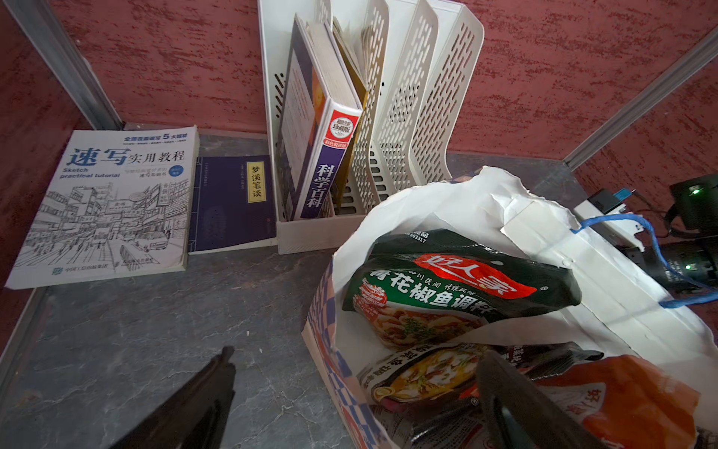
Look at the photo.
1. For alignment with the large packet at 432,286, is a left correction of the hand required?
No.
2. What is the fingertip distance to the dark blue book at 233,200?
411 mm.
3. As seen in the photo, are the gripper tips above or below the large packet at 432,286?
Below.
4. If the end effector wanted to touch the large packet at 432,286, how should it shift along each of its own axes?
Right by 81 mm, down by 90 mm and forward by 149 mm.
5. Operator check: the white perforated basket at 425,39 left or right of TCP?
Right.
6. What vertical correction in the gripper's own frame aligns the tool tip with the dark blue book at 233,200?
Down by 77 mm.
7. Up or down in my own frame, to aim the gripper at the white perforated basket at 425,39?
Up.
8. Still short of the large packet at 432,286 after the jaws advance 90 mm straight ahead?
Yes.
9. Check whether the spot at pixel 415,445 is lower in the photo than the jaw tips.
Yes.
